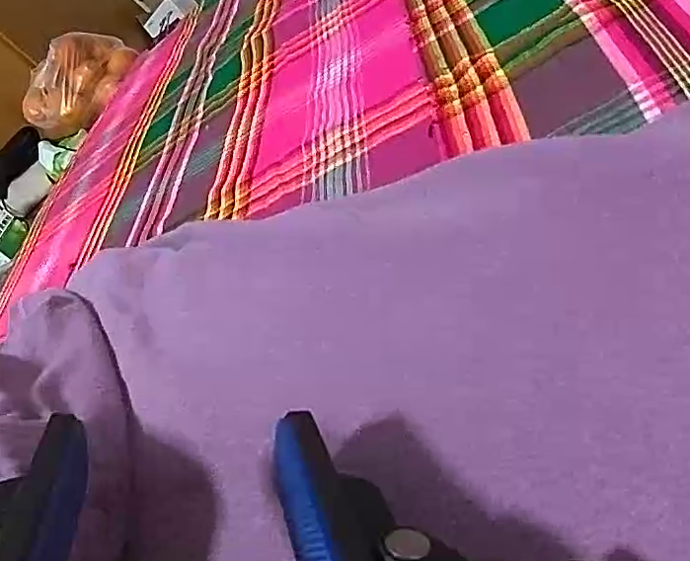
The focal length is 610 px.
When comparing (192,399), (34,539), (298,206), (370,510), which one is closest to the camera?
(34,539)

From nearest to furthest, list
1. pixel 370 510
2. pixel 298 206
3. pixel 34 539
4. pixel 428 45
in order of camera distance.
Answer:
1. pixel 34 539
2. pixel 370 510
3. pixel 298 206
4. pixel 428 45

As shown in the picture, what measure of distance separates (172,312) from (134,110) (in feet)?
1.300

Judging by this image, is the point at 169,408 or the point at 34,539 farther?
the point at 169,408

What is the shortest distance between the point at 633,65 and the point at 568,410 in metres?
0.117

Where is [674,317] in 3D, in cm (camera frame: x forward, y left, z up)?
(11.5, -7.1, -0.8)

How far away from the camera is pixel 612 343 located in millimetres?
122

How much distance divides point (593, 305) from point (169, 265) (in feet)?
0.587

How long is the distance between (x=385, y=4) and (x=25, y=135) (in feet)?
4.074

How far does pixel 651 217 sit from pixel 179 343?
162mm

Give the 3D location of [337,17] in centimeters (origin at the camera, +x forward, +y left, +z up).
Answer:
(35.3, -0.2, 16.2)

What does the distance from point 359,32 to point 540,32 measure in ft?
0.442

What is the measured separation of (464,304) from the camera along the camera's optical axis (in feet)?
0.505

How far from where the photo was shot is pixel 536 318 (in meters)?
0.138

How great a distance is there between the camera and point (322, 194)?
24.5cm

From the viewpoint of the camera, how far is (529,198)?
15.6 centimetres

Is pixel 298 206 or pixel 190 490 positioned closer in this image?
pixel 190 490

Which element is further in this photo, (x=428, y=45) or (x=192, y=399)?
(x=428, y=45)

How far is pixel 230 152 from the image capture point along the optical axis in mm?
331

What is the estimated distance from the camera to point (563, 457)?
11.5 cm

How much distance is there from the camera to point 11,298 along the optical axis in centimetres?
45.2

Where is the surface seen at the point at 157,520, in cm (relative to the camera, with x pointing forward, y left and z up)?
(16.4, 5.3, -7.2)

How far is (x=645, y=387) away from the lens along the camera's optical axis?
11.2 centimetres
